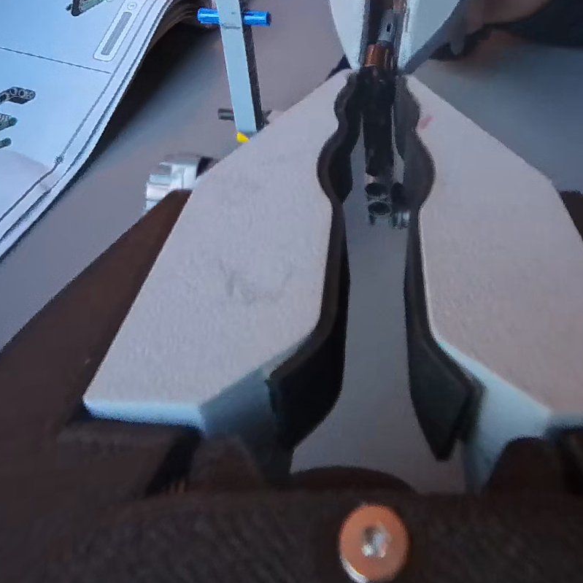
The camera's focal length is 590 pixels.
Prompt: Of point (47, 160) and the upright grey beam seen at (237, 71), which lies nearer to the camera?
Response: upright grey beam seen at (237, 71)

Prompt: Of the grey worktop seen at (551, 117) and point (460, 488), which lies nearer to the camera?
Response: point (460, 488)

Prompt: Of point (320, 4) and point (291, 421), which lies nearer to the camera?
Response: point (291, 421)

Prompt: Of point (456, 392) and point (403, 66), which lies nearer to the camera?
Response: point (456, 392)

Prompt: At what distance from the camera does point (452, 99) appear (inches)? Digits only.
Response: 10.6

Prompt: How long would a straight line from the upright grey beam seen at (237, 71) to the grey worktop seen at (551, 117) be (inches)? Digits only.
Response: 6.3

